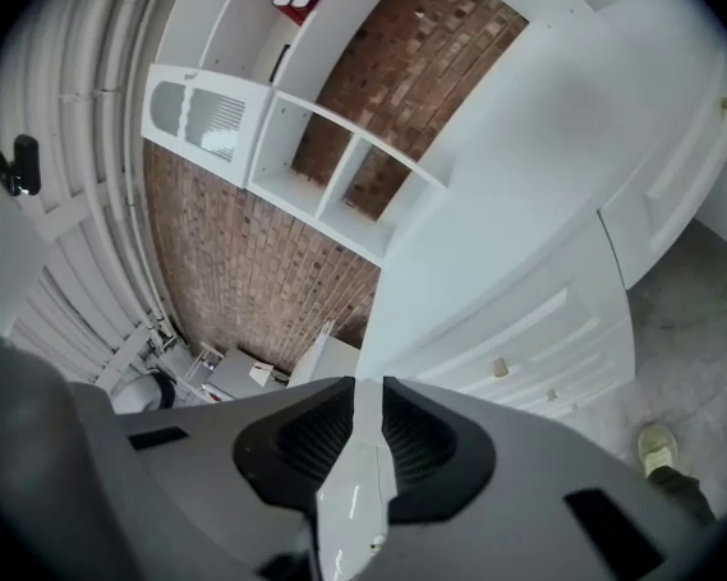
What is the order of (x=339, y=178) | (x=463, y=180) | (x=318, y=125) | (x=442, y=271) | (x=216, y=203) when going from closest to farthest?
(x=442, y=271) → (x=463, y=180) → (x=339, y=178) → (x=318, y=125) → (x=216, y=203)

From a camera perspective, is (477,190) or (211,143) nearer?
(477,190)

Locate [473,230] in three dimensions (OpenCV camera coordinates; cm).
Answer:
(15.1, -8.2, 23.6)

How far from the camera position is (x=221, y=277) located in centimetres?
131.6

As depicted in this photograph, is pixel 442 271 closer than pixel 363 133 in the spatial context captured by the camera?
Yes

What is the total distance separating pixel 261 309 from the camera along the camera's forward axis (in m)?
1.446

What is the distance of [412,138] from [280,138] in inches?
17.70

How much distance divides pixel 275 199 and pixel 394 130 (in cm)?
48.4

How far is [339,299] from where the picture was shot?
118.4cm

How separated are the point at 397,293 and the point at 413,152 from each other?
0.574 metres

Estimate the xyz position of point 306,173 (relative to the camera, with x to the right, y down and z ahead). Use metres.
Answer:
(-0.246, -0.497, 0.726)

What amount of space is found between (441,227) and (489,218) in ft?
0.409

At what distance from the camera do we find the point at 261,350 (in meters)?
1.968

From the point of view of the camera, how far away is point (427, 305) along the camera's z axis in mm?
255

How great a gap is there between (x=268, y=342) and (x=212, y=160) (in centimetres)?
170.4

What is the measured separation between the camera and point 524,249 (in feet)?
0.471

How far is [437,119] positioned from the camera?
51.1 cm

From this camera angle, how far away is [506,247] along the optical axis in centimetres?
16.8

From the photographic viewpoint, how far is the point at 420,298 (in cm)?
28.1

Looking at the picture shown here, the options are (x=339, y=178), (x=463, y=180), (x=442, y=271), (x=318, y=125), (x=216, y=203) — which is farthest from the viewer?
(x=216, y=203)

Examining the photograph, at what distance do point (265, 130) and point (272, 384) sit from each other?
6.852 ft

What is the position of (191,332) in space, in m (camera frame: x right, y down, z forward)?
(-2.622, 0.656, 2.362)
